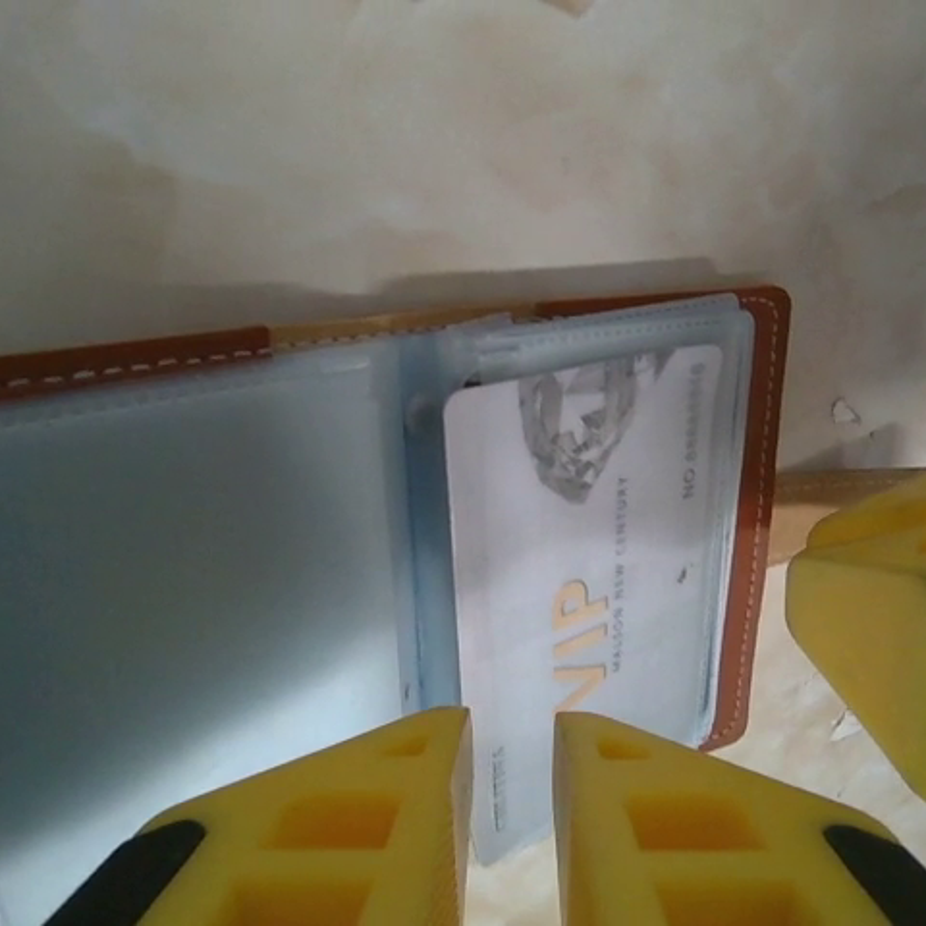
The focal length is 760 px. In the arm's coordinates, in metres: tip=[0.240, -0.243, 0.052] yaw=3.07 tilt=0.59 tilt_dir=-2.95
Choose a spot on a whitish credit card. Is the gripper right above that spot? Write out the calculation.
Whitish credit card: at (581, 541)
Where the gripper would land: (419, 650)
Error right in the image ≈ 0.028 m
Error up in the image ≈ 0.012 m
Image right, in the arm's axes = (cos(yaw), sin(yaw)) = (cos(3.07), sin(3.07)) = (-0.997, 0.072)
Image up, in the arm's axes = (-sin(yaw), cos(yaw)) = (-0.072, -0.997)
Move = error right × image right + error up × image up = 0.028 × (-0.997, 0.072) + 0.012 × (-0.072, -0.997) = (-0.029, -0.010) m
Goal = tip + move = (0.240, -0.243) + (-0.029, -0.010) = (0.211, -0.253) m
Distance to move = √((-0.029)² + (-0.010)²) = 0.031 m
Lined up (within 0.02 m)? 0.031 ≥ 0.02, so no
